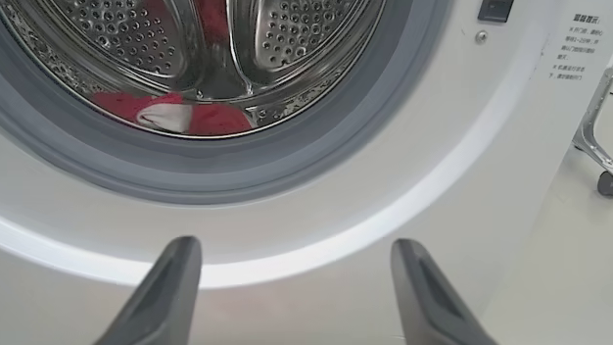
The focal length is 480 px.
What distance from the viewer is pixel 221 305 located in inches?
15.97

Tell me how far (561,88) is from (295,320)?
0.952 ft

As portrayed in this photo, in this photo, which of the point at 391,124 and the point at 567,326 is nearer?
the point at 391,124

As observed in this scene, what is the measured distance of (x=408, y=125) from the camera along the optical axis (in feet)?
1.184

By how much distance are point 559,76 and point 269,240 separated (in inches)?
9.81

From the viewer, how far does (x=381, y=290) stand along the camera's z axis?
1.414 ft

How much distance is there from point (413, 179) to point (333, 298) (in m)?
0.131

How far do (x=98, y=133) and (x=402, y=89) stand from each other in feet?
0.729

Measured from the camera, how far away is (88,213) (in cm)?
36.0

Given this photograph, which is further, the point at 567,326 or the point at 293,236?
the point at 567,326

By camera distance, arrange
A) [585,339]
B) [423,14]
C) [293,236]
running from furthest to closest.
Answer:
[585,339] > [293,236] > [423,14]

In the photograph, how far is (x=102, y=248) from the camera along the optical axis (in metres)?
0.376

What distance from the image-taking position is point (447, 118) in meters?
0.361

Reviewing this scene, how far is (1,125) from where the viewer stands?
0.311 m

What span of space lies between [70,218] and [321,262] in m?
0.201

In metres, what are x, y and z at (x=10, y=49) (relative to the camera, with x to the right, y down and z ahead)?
(-0.200, -0.083, 0.325)

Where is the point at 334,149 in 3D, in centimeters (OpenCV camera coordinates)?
(2.1, -1.5, 35.7)

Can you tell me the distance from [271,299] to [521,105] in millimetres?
252

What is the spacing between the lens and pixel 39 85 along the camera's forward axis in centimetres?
33.7

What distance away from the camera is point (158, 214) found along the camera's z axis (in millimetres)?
370

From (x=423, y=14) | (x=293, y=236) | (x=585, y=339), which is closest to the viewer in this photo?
(x=423, y=14)

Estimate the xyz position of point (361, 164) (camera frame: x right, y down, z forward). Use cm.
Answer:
(4.3, -0.5, 37.3)

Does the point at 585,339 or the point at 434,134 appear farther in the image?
the point at 585,339
